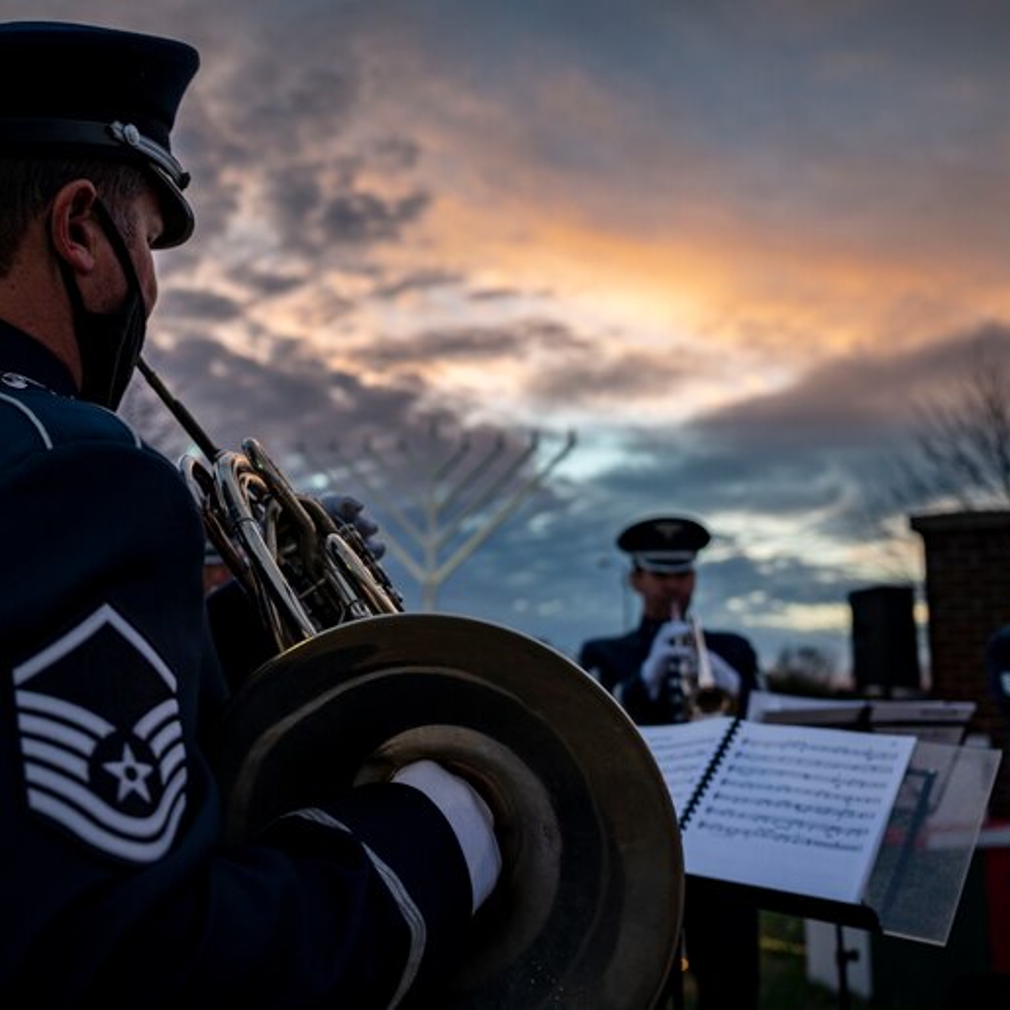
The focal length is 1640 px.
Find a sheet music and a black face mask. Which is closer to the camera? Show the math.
Sheet music: pixel (783, 803), depth ≈ 197.3 cm
Black face mask: pixel (108, 330), depth ≈ 128.4 cm
Depths: 128.4 < 197.3
Answer: black face mask
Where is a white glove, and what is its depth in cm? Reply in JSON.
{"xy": [459, 820], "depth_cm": 121.2}
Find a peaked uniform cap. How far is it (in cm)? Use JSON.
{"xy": [22, 101], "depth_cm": 125.3}
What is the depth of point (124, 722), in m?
1.050
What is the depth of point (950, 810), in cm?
193.6
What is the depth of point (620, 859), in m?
1.261
